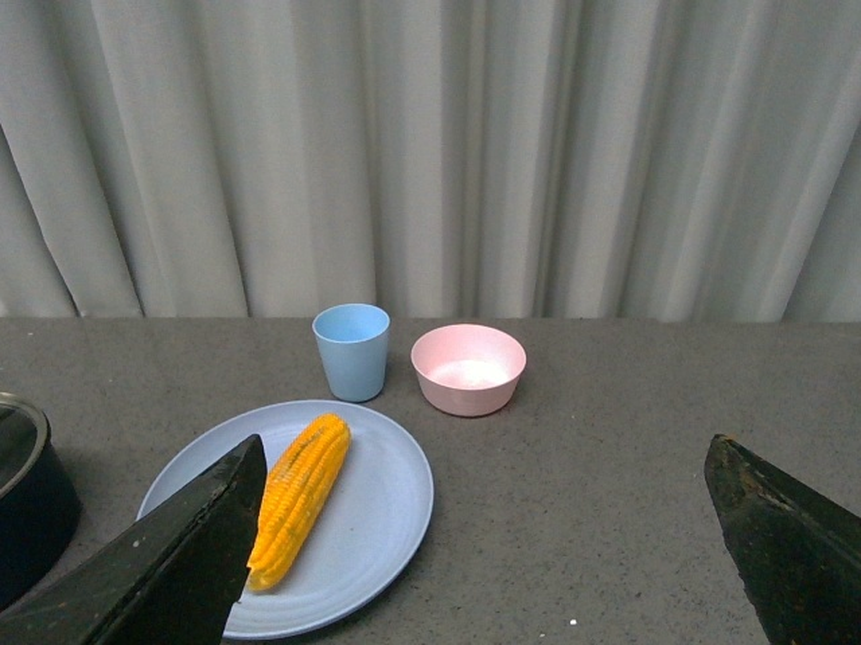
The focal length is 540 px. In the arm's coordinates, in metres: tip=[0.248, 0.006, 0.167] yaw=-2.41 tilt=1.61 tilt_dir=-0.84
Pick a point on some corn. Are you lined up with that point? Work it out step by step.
Corn: pixel (299, 499)
Spot straight below the gripper: below the picture
Gap right in the picture ≈ -0.110 m
Gap up in the picture ≈ 0.209 m
Picture right, in the arm's axes = (cos(yaw), sin(yaw)) = (cos(-2.41), sin(-2.41)) = (-0.744, -0.668)
Picture up, in the arm's axes = (-sin(yaw), cos(yaw)) = (0.668, -0.744)
Move = gap right * picture right + gap up * picture up = -0.110 * (-0.744, -0.668) + 0.209 * (0.668, -0.744) = (0.221, -0.082) m
Target = tip + move = (0.248, 0.006) + (0.221, -0.082) = (0.469, -0.076) m
Length of the move = sqrt(0.221^2 + (-0.082)^2) = 0.236 m
Lined up (within 0.02 m)? 0.236 >= 0.02, so no
